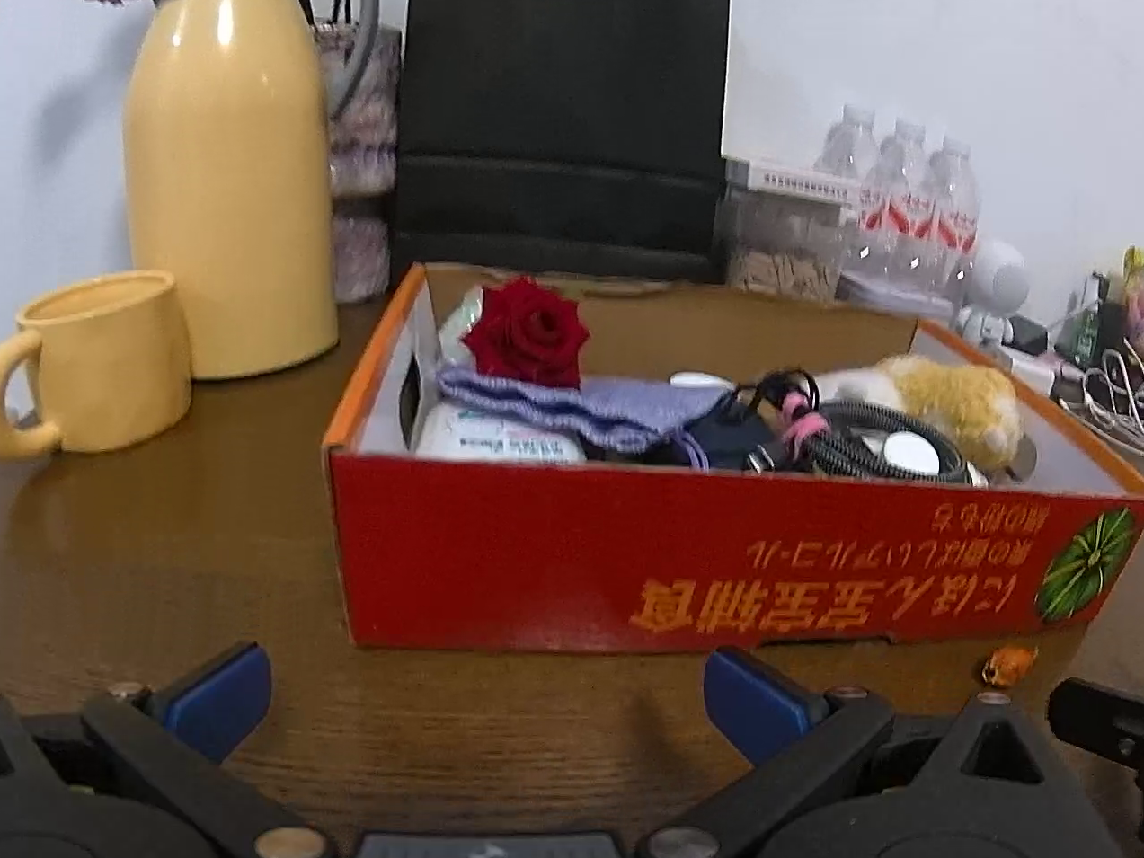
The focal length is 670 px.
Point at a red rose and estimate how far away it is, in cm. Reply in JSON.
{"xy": [530, 336], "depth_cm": 29.5}
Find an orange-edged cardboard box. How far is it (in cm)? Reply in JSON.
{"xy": [475, 555], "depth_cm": 18.3}
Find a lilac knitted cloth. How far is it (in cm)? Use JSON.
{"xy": [630, 417], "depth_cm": 22.5}
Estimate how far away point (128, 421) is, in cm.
31.4
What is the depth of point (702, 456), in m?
0.222
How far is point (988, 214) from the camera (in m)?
0.538
